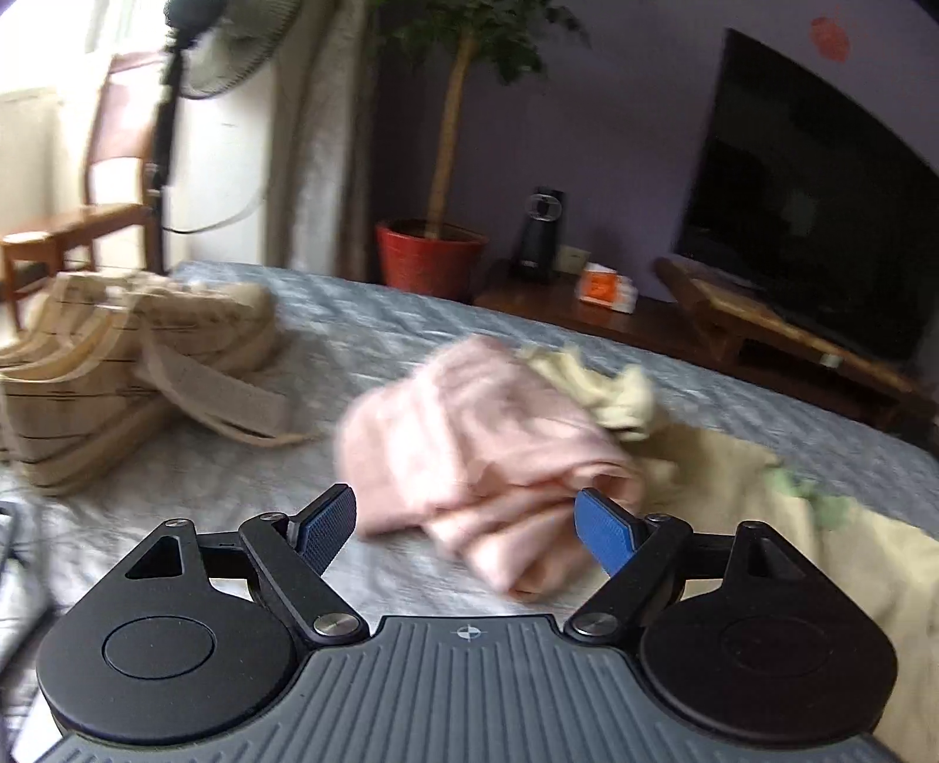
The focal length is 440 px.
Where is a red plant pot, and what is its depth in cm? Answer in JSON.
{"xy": [415, 263], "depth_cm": 88.9}
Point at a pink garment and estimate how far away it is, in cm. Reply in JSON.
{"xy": [470, 451], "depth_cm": 22.2}
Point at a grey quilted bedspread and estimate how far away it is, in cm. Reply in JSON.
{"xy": [353, 337], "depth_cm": 38.3}
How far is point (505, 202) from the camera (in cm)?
116.4
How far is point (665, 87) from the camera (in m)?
0.92
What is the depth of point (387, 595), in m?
0.18
